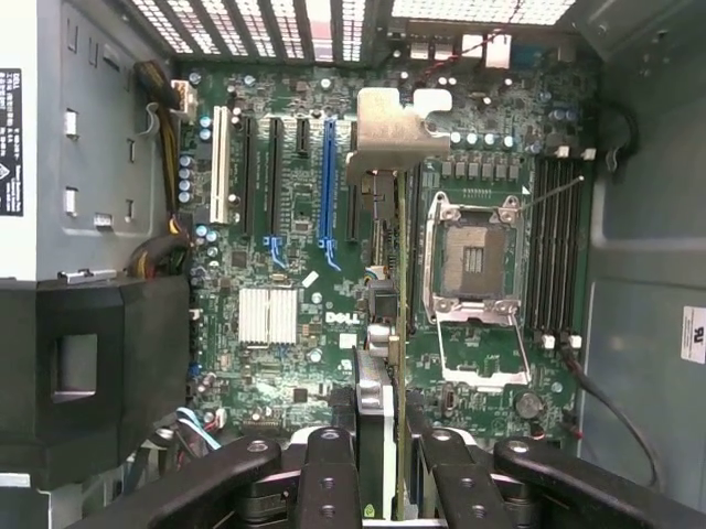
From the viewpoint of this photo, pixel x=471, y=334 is 34.3 cm away.
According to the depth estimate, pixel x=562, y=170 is 33.6 cm from the camera.
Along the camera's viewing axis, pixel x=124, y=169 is 26.9 cm out.
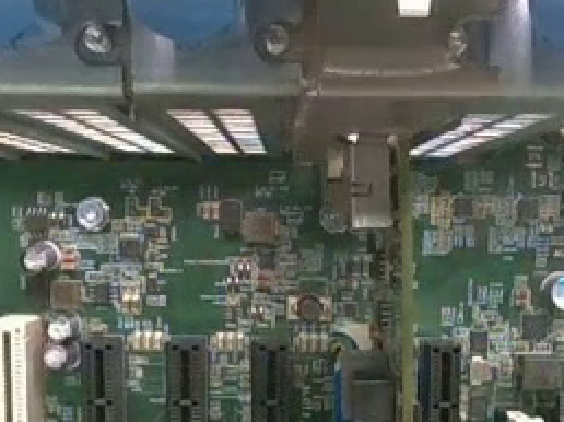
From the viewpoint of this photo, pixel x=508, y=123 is 12.7 cm away.
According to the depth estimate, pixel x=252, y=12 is 10.1 cm from the camera.
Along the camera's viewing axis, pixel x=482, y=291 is 20.9 cm out.
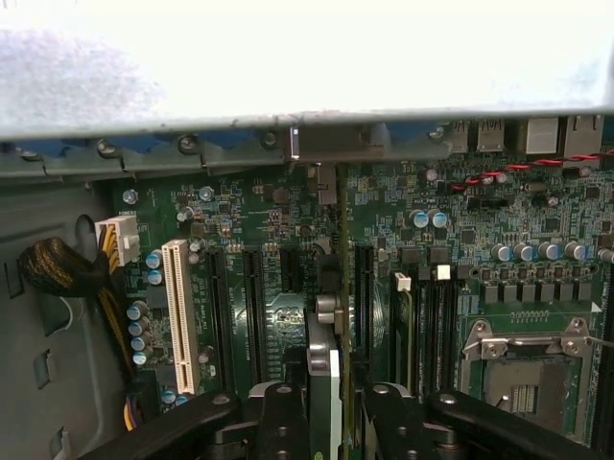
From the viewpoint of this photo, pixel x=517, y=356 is 21.9 cm away.
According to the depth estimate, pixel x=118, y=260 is 18.6 cm from the camera.
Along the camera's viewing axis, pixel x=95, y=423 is 19.5 cm out.
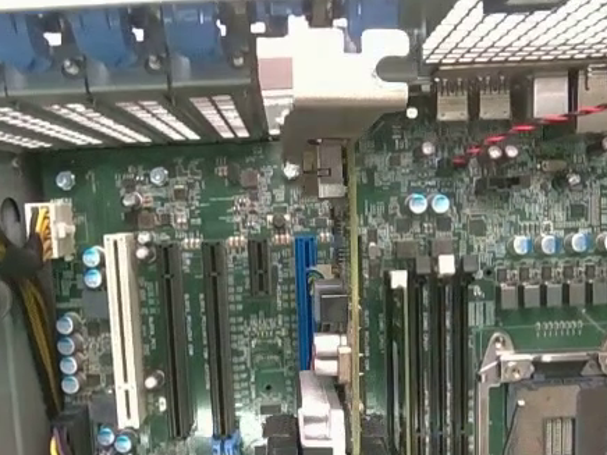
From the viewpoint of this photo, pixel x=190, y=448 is 24.9 cm away.
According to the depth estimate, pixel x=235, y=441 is 24.6 cm from the camera.
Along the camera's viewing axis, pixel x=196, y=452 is 24.9 cm out.
